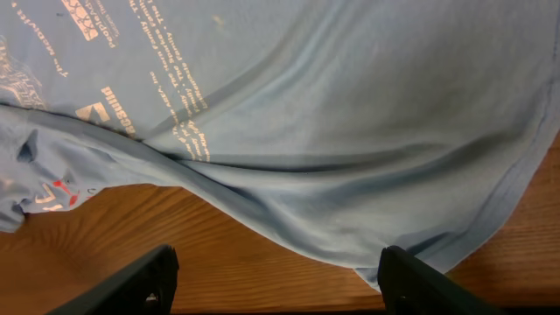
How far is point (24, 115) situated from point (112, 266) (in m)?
0.25

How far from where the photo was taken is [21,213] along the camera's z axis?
45.2cm

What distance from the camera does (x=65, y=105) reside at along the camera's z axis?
0.29m

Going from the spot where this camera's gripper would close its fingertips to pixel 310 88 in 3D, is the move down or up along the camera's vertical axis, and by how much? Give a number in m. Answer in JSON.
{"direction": "up", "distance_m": 0.083}

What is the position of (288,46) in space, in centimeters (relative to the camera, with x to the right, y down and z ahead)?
(0.7, -7.5, 19.3)

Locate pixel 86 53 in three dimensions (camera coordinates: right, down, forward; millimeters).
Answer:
(-172, -92, 253)

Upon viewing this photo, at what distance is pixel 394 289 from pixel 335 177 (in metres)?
0.15

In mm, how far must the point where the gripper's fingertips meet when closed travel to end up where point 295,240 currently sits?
189

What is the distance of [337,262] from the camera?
27.0 centimetres

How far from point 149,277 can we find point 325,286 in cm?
25.8

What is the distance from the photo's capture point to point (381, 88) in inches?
7.33

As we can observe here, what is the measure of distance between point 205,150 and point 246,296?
0.20 metres

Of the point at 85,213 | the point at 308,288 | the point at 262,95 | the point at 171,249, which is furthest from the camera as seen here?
the point at 85,213

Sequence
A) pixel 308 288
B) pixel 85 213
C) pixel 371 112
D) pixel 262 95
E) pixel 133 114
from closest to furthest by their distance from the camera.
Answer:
pixel 371 112 < pixel 262 95 < pixel 133 114 < pixel 308 288 < pixel 85 213

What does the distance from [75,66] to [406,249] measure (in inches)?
13.48

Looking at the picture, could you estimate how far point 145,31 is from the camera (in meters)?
0.22

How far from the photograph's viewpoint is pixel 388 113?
7.57 inches

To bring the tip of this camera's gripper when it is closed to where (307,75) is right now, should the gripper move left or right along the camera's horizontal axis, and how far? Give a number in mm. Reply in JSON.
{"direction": "right", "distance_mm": 21}

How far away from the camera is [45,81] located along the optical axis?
0.943 feet

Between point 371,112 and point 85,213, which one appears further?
point 85,213

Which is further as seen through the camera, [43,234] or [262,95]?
[43,234]

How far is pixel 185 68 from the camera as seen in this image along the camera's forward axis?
0.747 ft

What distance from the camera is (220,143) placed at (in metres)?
0.25

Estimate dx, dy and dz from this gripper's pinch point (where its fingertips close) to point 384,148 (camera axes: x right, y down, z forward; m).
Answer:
(0.078, -0.041, 0.110)

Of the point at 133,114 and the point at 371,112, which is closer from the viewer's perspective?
the point at 371,112

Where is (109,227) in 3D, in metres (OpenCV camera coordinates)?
(-0.230, 0.098, 0.386)

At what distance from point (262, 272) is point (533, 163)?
26.0 cm
